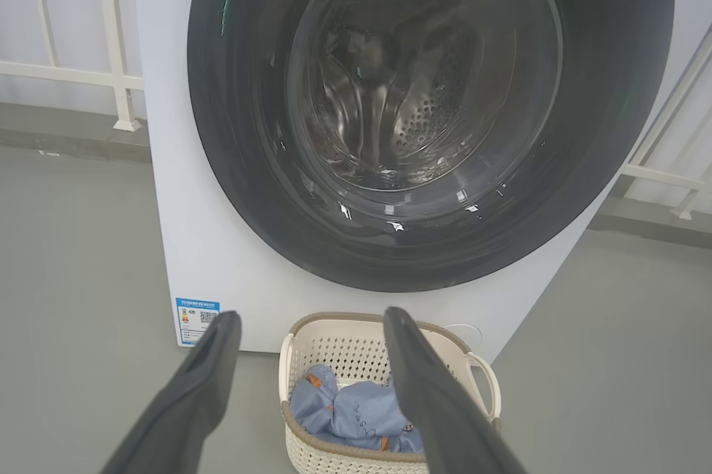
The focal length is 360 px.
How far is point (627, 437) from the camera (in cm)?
60.3
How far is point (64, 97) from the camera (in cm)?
102.5
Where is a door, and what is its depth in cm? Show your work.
Pixel: (601, 168)
Edges: (202, 146), (631, 146)
Span in pixels = 631 - 202 = 429 px
Physical span ≈ 45.0 cm
Distance from the camera = focal length * physical span / span in pixels = 360 * 45.0 / 429 = 37.8 cm
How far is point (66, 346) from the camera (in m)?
0.570
